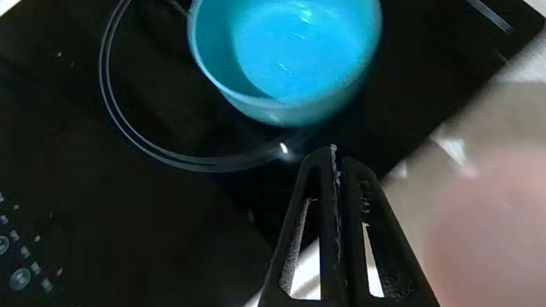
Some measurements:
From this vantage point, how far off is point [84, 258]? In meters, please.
~0.304 meters
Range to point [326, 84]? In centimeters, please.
~30.1 centimeters
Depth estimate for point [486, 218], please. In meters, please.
~0.272 meters
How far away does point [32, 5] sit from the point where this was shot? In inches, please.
~15.1 inches
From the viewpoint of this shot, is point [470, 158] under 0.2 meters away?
nope
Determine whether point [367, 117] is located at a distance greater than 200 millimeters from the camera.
yep
